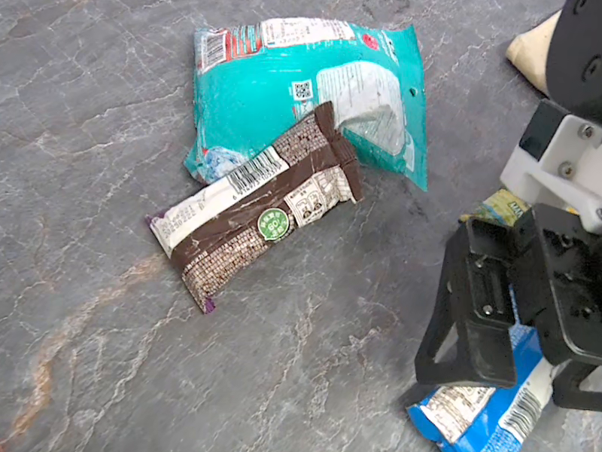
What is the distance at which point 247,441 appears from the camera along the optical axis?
24.3 centimetres

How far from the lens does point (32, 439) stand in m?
0.226

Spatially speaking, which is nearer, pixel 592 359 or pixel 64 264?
pixel 592 359

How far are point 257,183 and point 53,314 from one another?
0.124 meters

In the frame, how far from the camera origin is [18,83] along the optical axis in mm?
337

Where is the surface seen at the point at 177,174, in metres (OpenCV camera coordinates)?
(-0.076, -0.028, 0.325)

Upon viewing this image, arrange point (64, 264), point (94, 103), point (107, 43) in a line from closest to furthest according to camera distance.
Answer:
point (64, 264)
point (94, 103)
point (107, 43)

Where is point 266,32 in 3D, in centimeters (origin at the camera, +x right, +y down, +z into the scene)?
(-2.2, -11.2, 34.4)

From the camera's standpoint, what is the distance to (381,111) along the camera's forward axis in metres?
0.308

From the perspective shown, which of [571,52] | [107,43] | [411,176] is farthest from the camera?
[107,43]

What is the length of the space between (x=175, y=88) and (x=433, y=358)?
0.242 meters

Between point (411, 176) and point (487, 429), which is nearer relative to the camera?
point (487, 429)

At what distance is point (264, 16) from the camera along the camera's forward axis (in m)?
0.424

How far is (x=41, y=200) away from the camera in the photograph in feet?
0.969

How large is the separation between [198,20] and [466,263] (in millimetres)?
289

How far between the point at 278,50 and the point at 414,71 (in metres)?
0.098

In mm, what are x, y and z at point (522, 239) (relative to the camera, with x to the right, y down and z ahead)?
(91, 6, 208)

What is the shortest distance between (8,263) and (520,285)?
252mm

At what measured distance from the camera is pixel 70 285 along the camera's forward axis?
0.271 m

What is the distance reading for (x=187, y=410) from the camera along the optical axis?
24.7 centimetres

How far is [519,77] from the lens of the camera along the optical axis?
454mm

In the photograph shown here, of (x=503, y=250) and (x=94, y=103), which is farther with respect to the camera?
(x=94, y=103)

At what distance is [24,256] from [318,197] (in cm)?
16.0
